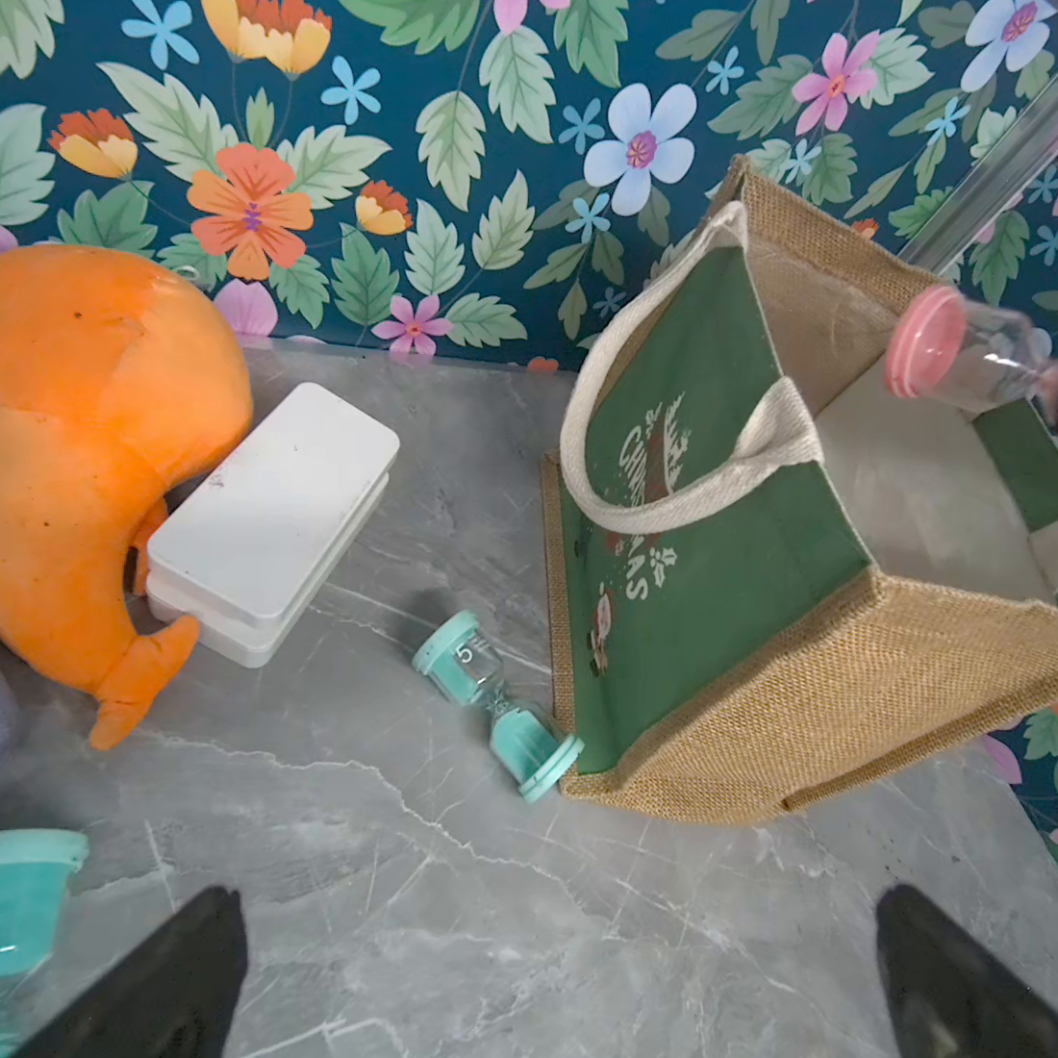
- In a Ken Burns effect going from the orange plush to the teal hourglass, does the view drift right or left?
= right
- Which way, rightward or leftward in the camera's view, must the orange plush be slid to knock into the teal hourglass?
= rightward
